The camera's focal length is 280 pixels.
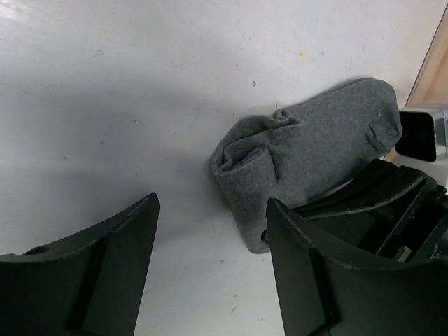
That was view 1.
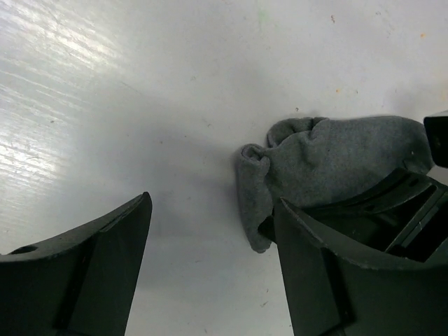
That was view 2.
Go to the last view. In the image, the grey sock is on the right.
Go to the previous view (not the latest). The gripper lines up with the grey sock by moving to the right.
